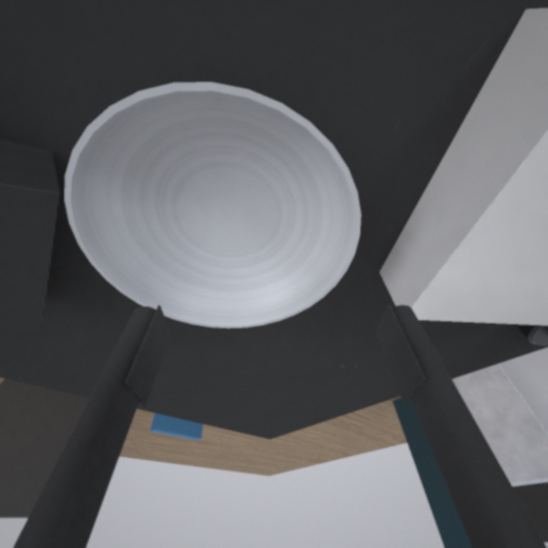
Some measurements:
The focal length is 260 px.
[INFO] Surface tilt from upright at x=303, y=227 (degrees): 59
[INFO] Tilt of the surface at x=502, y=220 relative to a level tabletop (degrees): 0
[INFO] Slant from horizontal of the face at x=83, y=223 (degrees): 72
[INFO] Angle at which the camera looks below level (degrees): 46
